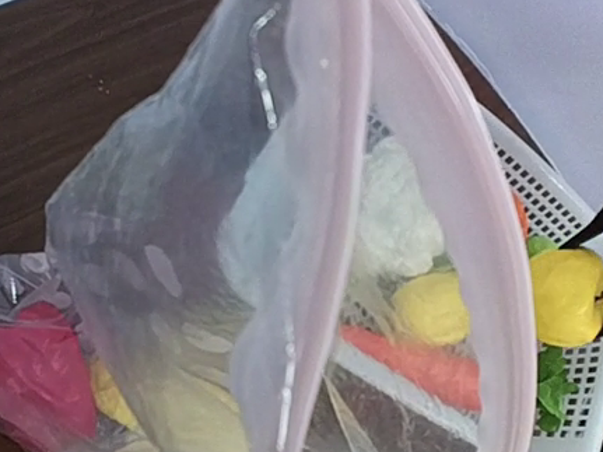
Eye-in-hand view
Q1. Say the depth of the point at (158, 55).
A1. 40.7 centimetres

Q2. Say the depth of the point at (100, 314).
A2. 16.6 centimetres

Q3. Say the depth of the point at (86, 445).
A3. 16.3 centimetres

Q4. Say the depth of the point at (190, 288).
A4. 15.8 centimetres

